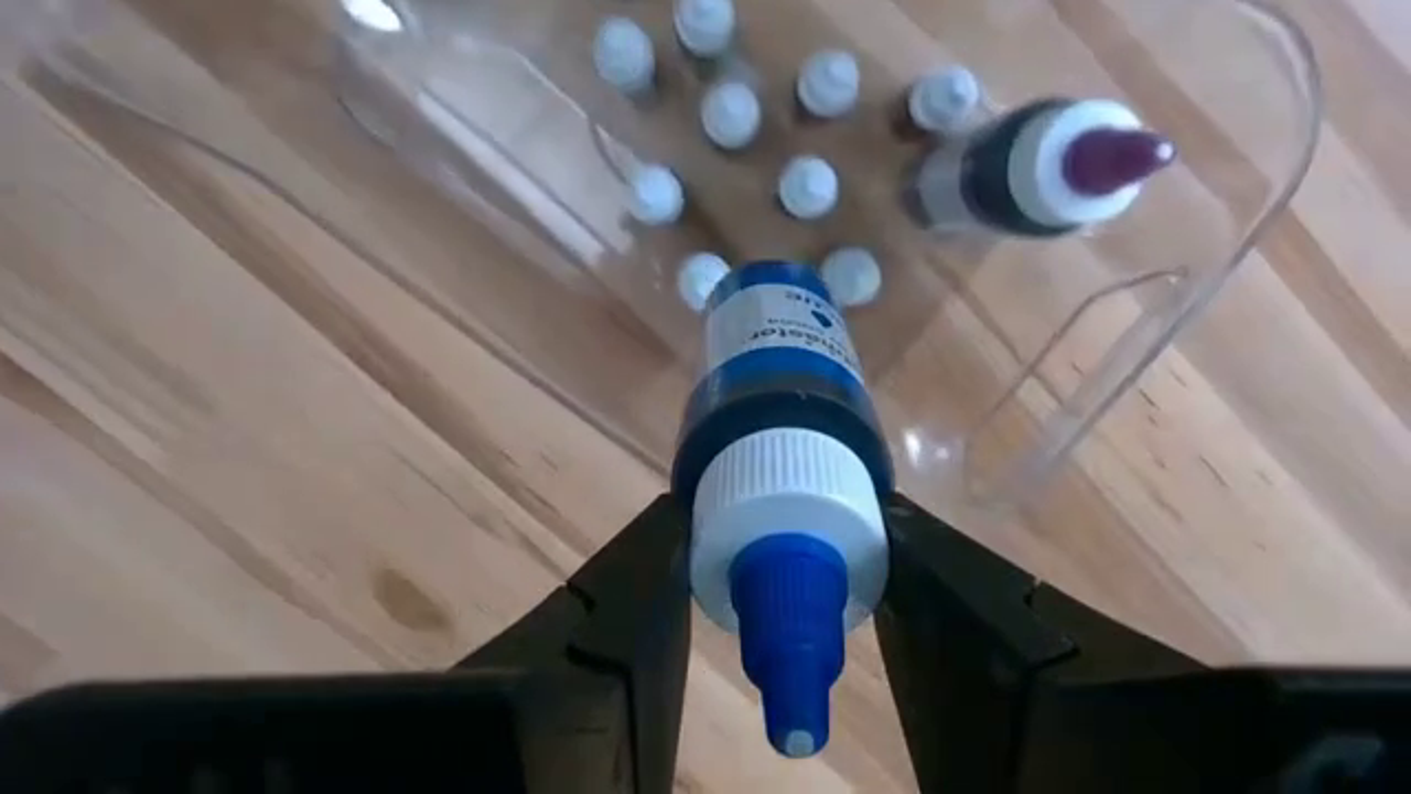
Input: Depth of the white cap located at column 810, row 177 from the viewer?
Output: Its depth is about 8.6 inches.
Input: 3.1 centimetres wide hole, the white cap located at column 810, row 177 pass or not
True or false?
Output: true
